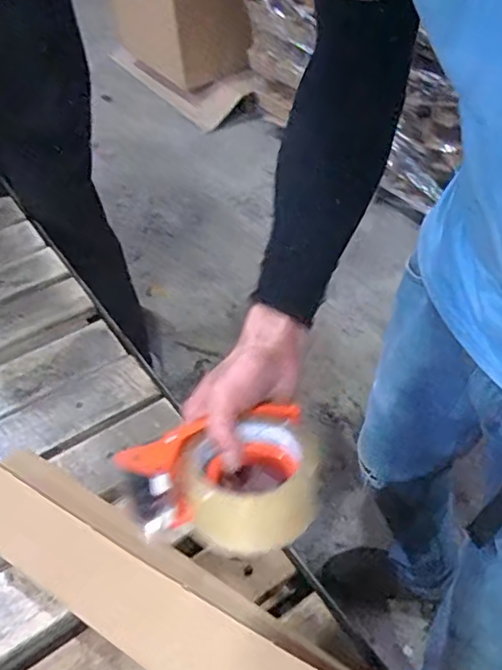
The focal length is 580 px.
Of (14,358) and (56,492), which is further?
(14,358)

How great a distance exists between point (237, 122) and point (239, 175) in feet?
0.975

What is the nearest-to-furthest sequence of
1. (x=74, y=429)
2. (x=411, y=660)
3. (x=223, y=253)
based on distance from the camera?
(x=74, y=429), (x=411, y=660), (x=223, y=253)

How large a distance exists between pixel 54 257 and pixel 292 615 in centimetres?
67.9

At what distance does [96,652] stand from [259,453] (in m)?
0.276

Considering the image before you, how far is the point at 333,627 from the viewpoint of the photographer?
57.6cm

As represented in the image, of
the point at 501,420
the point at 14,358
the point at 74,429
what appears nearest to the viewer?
the point at 501,420

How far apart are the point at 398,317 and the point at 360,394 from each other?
81.3cm

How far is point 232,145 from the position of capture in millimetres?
2168

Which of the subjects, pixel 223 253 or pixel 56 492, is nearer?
pixel 56 492

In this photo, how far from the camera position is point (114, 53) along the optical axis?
2381 mm

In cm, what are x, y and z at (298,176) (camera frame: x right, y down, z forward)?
(4.0, -13.2, 47.8)

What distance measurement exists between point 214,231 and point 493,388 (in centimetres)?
146.4

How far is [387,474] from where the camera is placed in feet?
2.515

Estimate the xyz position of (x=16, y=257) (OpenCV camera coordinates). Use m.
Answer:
(-0.392, -0.130, 0.980)

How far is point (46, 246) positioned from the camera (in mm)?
991

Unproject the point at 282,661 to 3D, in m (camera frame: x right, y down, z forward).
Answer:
(0.026, 0.263, 0.461)

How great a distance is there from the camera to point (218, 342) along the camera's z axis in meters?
1.621

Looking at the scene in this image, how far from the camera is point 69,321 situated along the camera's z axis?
0.884 meters

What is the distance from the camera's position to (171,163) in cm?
214.7

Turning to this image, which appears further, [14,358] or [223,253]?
[223,253]

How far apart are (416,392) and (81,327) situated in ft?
1.649

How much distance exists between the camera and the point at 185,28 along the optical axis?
6.901 feet
